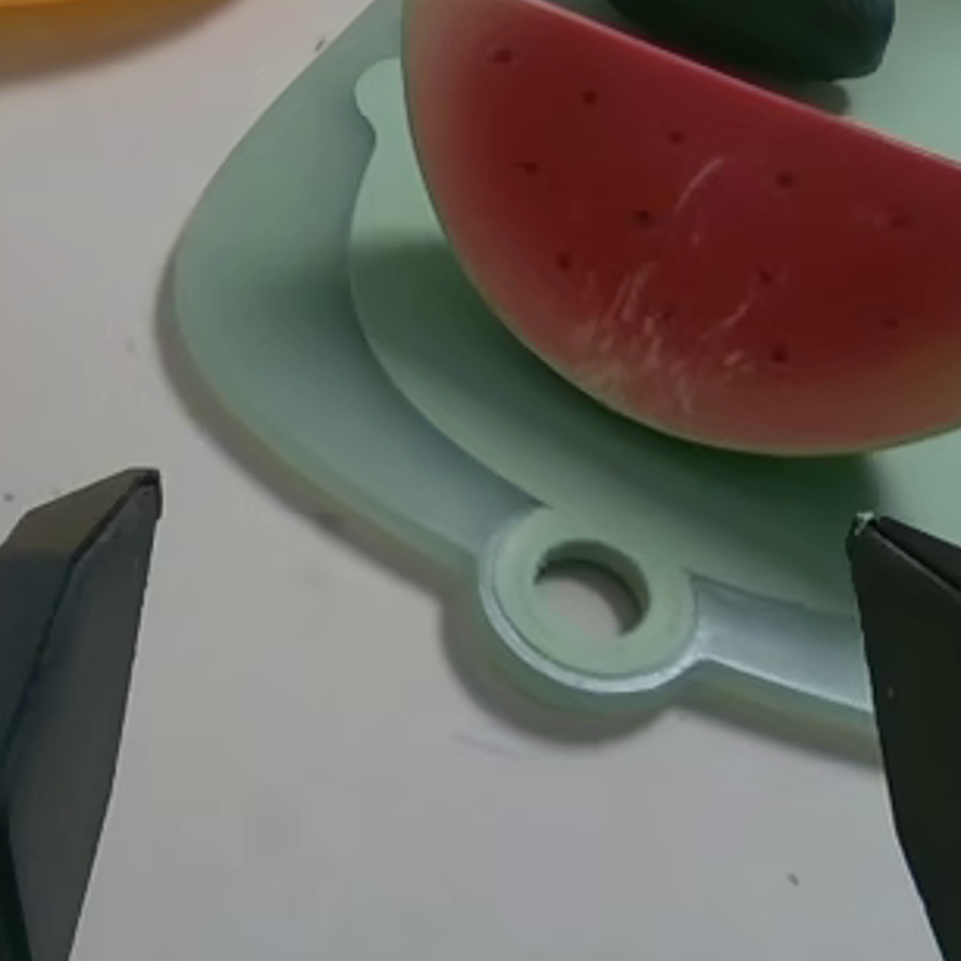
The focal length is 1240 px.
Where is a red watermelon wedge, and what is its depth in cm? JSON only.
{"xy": [762, 277], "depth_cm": 20.6}
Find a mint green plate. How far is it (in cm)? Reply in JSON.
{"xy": [330, 317], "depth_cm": 24.3}
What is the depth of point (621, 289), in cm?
21.7
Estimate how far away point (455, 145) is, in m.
0.221
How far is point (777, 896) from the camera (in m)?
0.182
